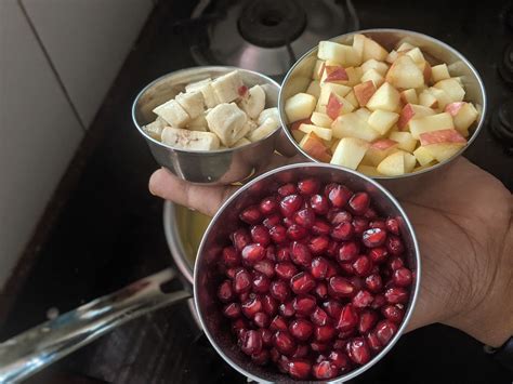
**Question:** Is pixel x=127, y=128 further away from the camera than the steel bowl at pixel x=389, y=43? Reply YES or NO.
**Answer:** YES

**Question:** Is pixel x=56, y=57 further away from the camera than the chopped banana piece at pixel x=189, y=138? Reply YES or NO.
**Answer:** YES

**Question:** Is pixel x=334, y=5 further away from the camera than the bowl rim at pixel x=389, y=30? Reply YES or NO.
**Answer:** YES

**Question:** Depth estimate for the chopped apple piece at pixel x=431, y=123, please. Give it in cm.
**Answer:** 43.0 cm

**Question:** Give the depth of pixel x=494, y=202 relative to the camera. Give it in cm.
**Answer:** 45.5 cm

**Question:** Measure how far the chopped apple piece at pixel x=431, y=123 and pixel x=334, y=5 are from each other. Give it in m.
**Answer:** 0.145 m

